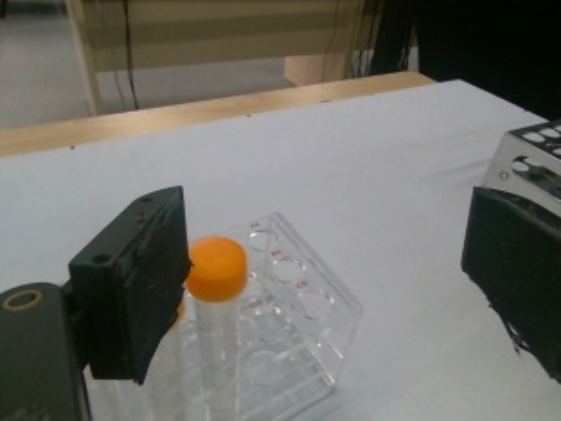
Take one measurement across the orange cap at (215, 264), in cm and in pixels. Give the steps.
Real size ≈ 2.2 cm
Edge pixels: (215, 236), (215, 301)
Size in pixels = 301 - 236 = 65 px
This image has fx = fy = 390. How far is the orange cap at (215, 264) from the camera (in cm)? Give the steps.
Depth = focal length * real size / size in pixels = 390 * 2.2 / 65 = 13.2 cm
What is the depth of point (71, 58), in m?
2.446
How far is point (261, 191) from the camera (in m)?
0.363
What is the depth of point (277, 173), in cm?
39.0
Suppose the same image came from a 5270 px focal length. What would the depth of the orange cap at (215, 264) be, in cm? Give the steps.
Depth = focal length * real size / size in pixels = 5270 * 2.2 / 65 = 178.4 cm
